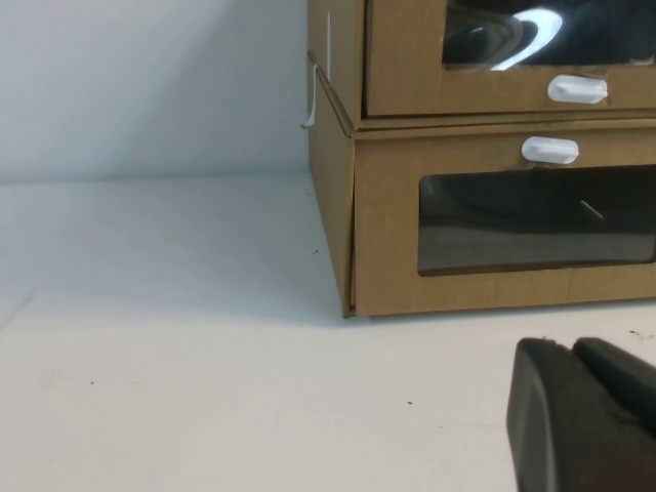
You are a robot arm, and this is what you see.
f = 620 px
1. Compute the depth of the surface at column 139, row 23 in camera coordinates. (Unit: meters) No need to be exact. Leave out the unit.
0.66
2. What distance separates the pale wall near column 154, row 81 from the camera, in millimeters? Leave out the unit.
694
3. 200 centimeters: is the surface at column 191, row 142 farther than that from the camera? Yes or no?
No.
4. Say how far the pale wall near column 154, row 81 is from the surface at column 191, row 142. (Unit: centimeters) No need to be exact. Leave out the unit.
8
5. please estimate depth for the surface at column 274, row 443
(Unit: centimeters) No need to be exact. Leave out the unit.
36
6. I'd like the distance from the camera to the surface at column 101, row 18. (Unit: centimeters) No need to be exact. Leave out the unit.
66
